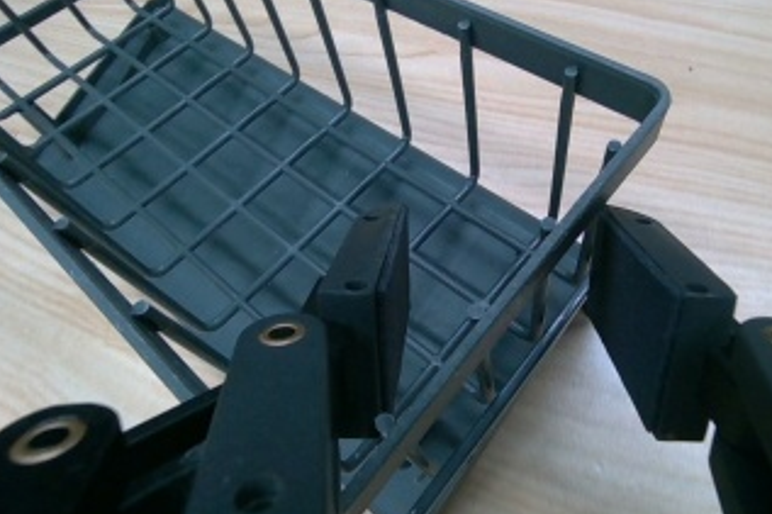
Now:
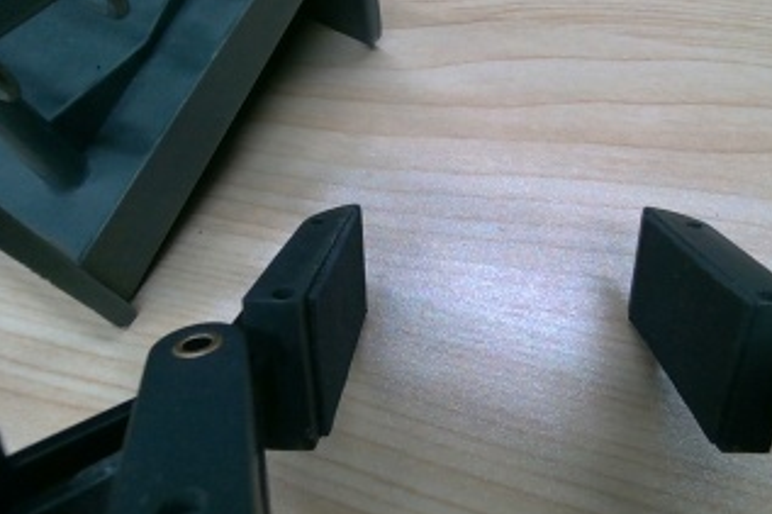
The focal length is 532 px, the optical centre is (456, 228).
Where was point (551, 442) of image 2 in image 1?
out of view
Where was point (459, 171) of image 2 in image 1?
[673, 475]
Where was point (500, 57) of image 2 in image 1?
hidden
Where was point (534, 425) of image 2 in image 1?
out of view
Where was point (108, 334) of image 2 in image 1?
out of view
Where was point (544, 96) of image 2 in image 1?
hidden
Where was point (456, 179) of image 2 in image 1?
[672, 482]
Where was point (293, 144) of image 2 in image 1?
[538, 426]
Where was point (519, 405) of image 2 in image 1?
out of view
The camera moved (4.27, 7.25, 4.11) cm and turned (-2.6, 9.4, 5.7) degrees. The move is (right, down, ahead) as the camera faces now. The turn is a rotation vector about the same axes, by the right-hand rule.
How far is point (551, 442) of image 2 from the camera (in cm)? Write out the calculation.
Same point in image 1: out of view, so can't triangulate
Depth by eye ≈ 9.5 cm
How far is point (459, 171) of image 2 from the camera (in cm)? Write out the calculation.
Same point in image 1: (673, 475)
Lens distortion: small
Without the rotation = (673, 475) rotated by (2.6, -9.4, -5.7) degrees = (594, 417)
Parallax in y = 417 − 171 = 246 px
Pixels from centre = 417 − 228 = 189 px
Depth = (focal length × move down − pixels from centre × move ahead) ÷ parallax = (532 × 7.25 − 189 × 4.11) ÷ 246 = (3857 − 776.79) ÷ 246 = 3080.21 ÷ 246 = 12.5 cm
